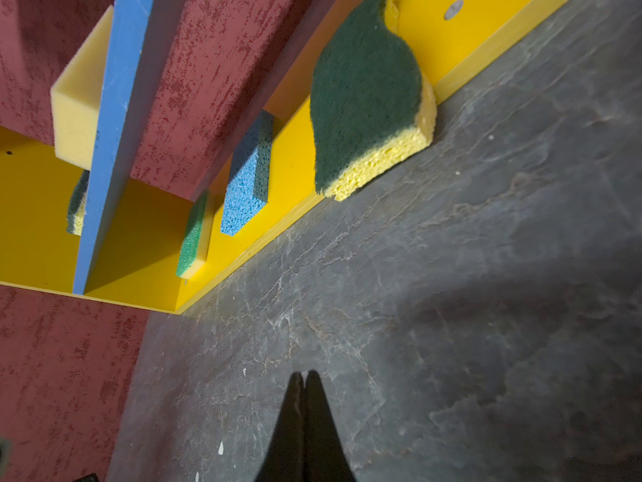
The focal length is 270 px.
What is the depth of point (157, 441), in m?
0.348
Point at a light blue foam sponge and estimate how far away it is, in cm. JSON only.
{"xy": [245, 193], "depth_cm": 27.1}
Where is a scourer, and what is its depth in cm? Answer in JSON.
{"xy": [373, 103], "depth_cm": 13.6}
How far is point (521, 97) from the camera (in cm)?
11.3
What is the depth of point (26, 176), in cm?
37.6
